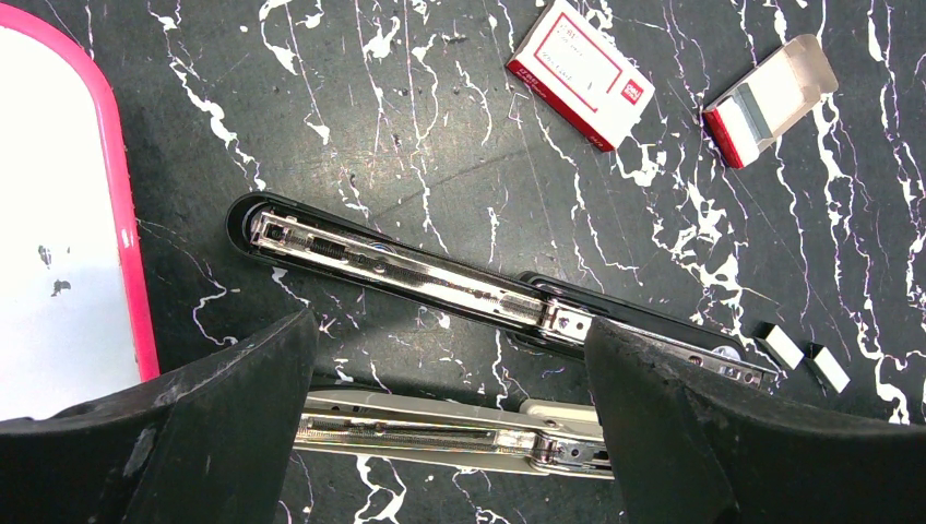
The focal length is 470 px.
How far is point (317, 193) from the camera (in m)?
0.21
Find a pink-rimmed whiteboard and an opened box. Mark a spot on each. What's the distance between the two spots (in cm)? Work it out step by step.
Pink-rimmed whiteboard: pixel (55, 240), depth ≈ 13.5 cm
Opened box: pixel (770, 100), depth ≈ 26.4 cm
Gap in the image plane ≈ 30.7 cm
Depth gap = 26.4 - 13.5 = 12.9 cm
Total distance = √(gap in the image plane² + depth gap²) = √(30.7² + 12.9²) = 33.3 cm
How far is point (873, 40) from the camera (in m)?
0.29
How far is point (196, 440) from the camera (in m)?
0.08
